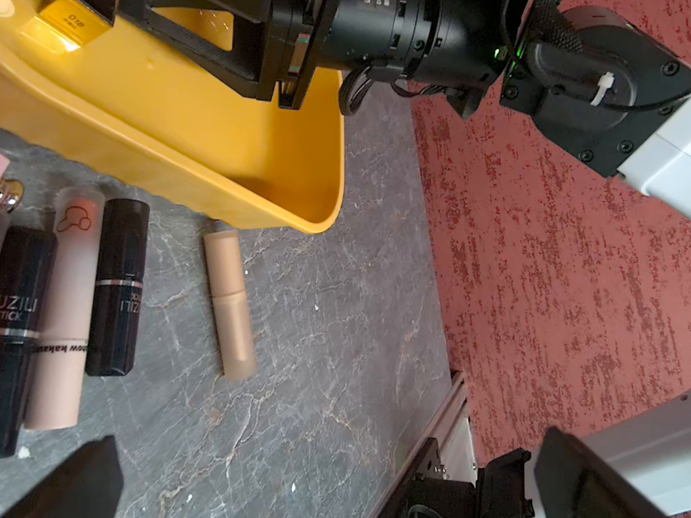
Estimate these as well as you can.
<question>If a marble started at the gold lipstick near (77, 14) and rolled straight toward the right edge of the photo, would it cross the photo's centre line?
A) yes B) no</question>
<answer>A</answer>
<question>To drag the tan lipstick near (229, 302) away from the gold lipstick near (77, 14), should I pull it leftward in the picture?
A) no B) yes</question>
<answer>A</answer>
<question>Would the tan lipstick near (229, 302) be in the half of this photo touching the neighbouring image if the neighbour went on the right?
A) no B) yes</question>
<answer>A</answer>
